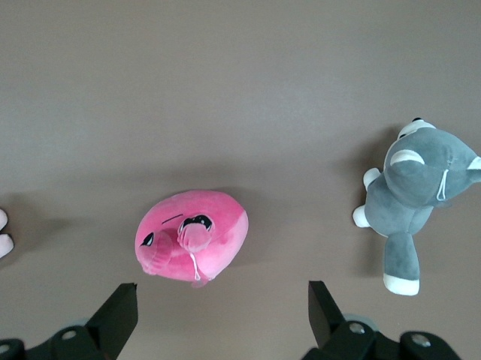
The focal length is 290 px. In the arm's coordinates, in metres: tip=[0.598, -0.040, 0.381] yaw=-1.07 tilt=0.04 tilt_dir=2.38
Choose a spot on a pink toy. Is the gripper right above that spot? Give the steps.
Pink toy: at (191, 235)
Where the gripper would land: (243, 186)
Error right in the picture: about -0.060 m
Error up in the picture: about -0.035 m
Picture right, in the arm's axes = (cos(yaw), sin(yaw)) = (cos(-1.07), sin(-1.07)) = (0.480, -0.877)
Picture up, in the arm's axes = (-sin(yaw), cos(yaw)) = (0.877, 0.480)
Move = error right * picture right + error up * picture up = -0.060 * (0.480, -0.877) + (-0.035) * (0.877, 0.480) = (-0.059, 0.036) m
Goal = tip + move = (0.598, -0.040) + (-0.059, 0.036) = (0.539, -0.004) m
Distance to move = sqrt((-0.059)^2 + 0.036^2) = 0.069 m
Lined up (within 0.02 m)? 0.069 >= 0.02, so no
